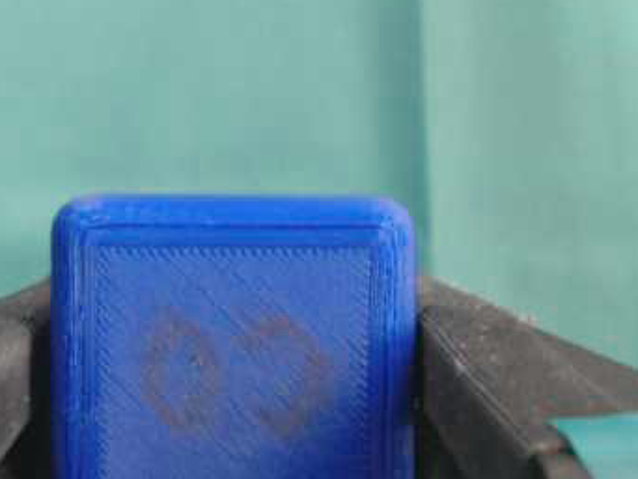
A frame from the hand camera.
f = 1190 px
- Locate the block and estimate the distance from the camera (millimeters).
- (232, 364), 137 millimeters
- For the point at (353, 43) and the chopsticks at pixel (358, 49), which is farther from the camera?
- Not in frame
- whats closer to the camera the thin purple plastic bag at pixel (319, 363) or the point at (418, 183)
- No thin purple plastic bag in this image
